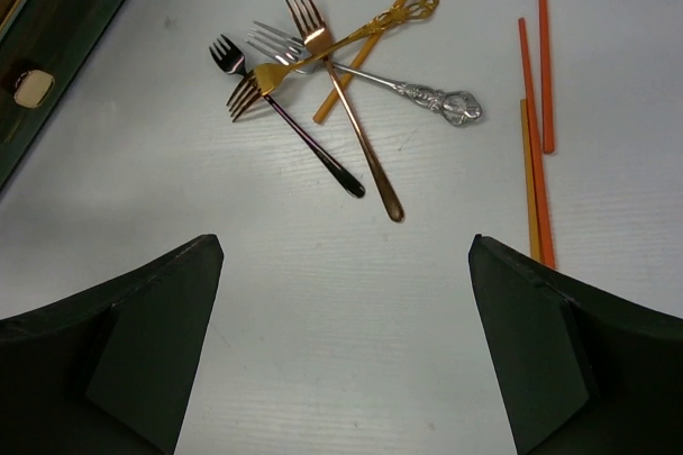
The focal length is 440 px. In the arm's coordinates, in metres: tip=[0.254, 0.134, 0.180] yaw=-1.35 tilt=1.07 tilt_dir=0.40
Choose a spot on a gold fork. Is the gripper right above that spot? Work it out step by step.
Gold fork: pixel (264, 78)
Going straight down, the gripper lands at: (426, 257)
Gap right in the image ~ -0.122 m
Gap up in the image ~ 0.145 m
Image right, in the arm's axes = (cos(yaw), sin(yaw)) = (cos(-1.35), sin(-1.35)) = (0.219, -0.976)
Image up, in the arm's axes = (-sin(yaw), cos(yaw)) = (0.976, 0.219)
Move = gap right * image right + gap up * image up = -0.122 * (0.219, -0.976) + 0.145 * (0.976, 0.219) = (0.115, 0.151) m
Target = tip + move = (0.254, 0.134) + (0.115, 0.151) = (0.369, 0.285) m
Length of the move = sqrt(0.115**2 + 0.151**2) = 0.190 m
Lined up (within 0.02 m)? 0.190 >= 0.02, so no
